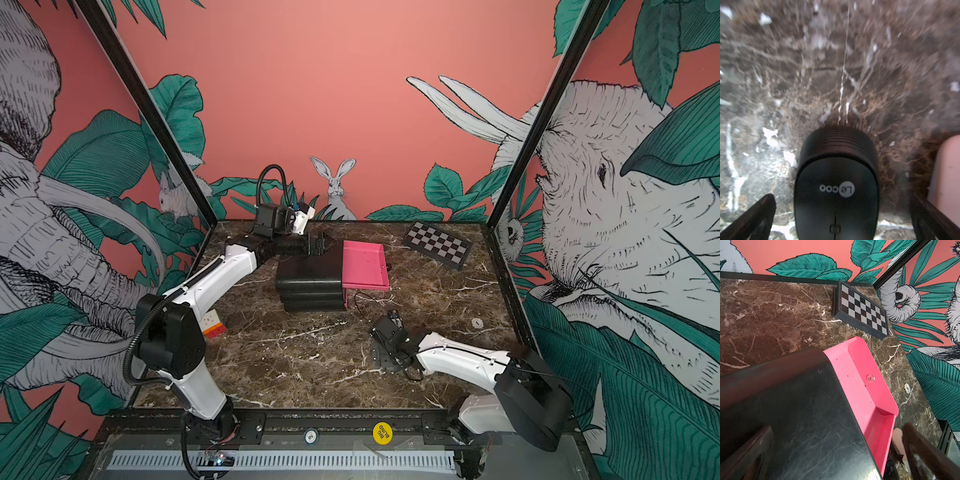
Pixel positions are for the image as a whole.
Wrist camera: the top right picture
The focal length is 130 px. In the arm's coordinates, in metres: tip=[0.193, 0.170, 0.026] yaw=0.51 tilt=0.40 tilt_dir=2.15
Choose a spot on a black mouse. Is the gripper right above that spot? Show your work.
Black mouse: at (836, 183)
Spot straight below the gripper: (842, 200)
Offset right in the image: about -0.003 m
Offset up in the image: about 0.020 m
Image right, in the arm's axes = (cos(yaw), sin(yaw)) = (cos(0.51), sin(0.51)) = (0.873, 0.488)
Image up, in the arm's axes = (-sin(yaw), cos(yaw)) = (-0.488, 0.873)
Move = offset right * image right + offset up * image up = -0.003 * (0.873, 0.488) + 0.020 * (-0.488, 0.873) = (-0.012, 0.016) m
New position = tip + move = (0.193, 0.170) + (-0.012, 0.016) = (0.181, 0.186) m
Distance to move = sqrt((-0.012)^2 + 0.016^2) = 0.02000 m
Lined up (within 0.02 m)? 0.02000 >= 0.02, so no
